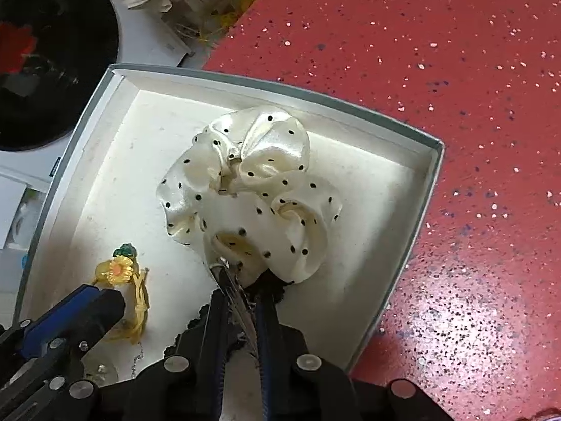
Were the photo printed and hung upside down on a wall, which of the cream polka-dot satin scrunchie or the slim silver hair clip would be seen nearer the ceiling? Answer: The slim silver hair clip
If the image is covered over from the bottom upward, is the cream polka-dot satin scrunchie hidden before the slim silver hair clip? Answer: No
